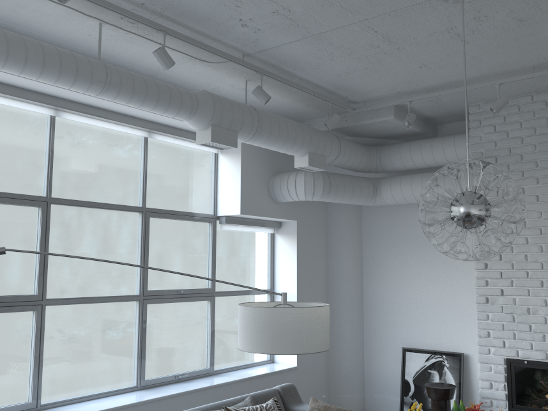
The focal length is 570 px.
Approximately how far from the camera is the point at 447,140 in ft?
18.7

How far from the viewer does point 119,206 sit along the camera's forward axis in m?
4.85

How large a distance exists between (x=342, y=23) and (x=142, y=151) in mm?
15790

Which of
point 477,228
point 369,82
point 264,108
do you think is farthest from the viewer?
point 264,108

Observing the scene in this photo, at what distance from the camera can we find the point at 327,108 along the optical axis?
5670 mm

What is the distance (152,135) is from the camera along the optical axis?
16.9 feet

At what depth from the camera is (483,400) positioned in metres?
5.14

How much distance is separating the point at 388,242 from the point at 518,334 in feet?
6.19

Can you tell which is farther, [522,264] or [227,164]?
[227,164]

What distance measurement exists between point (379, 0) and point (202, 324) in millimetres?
23576

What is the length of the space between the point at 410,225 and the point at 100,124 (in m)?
3.53

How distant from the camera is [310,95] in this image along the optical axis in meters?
5.24

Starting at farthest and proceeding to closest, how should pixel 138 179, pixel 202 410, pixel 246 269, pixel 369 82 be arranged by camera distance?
pixel 246 269 → pixel 138 179 → pixel 369 82 → pixel 202 410

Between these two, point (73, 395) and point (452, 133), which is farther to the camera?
point (73, 395)

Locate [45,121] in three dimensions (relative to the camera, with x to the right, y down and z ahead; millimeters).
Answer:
(-8442, -3087, 20966)

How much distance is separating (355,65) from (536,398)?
10.6 feet

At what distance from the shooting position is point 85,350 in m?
21.6

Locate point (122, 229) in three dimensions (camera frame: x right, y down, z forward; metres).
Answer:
(-6.28, 1.00, 23.55)

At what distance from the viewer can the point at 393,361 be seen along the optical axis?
20.9ft

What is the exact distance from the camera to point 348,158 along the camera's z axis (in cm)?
583

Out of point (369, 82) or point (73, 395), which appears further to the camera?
point (73, 395)

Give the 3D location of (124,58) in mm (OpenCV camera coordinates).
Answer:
(-1140, -1123, 4335)

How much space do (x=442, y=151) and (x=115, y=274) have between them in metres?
19.2
